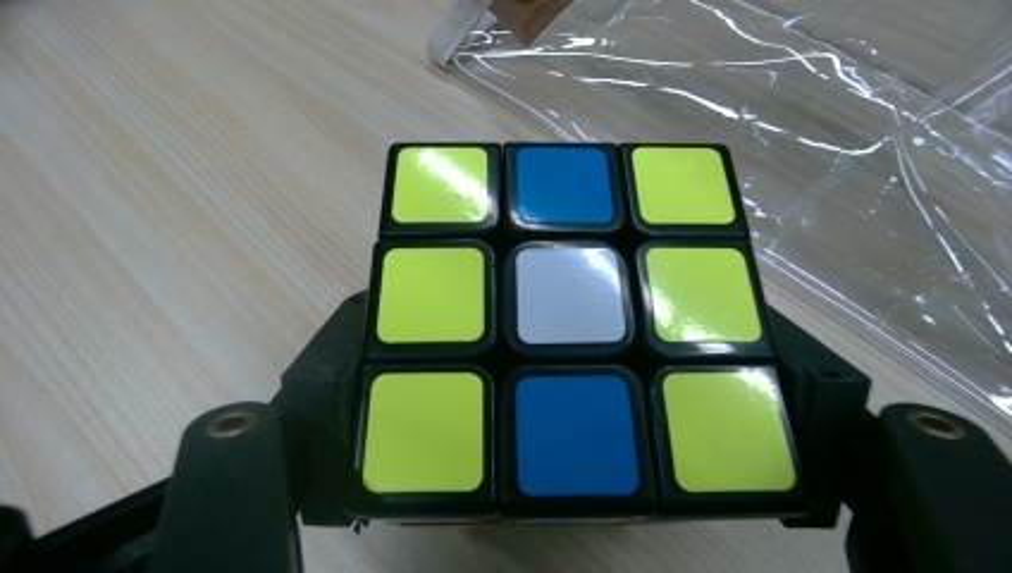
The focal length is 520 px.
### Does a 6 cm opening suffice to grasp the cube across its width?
Yes.

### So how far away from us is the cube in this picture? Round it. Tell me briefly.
From the lens, the cube is about 6 cm away.

